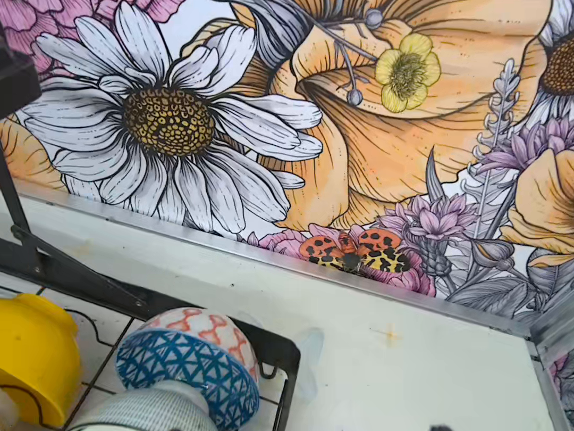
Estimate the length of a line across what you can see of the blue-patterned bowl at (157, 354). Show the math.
Real size ≈ 10.8 cm
Edges: (121, 344), (258, 405)
Size in the image = √((258 − 121)² + (405 − 344)²) = 150 px
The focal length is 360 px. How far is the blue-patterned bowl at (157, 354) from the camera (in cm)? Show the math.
Depth = focal length × real size / size in the image = 360 × 10.8 / 150 = 25.9 cm
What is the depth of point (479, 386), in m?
0.426
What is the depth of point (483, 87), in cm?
33.2
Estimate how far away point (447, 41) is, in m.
0.310
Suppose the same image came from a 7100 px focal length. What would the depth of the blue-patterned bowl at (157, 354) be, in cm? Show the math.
Depth = focal length × real size / size in the image = 7100 × 10.8 / 150 = 511.2 cm
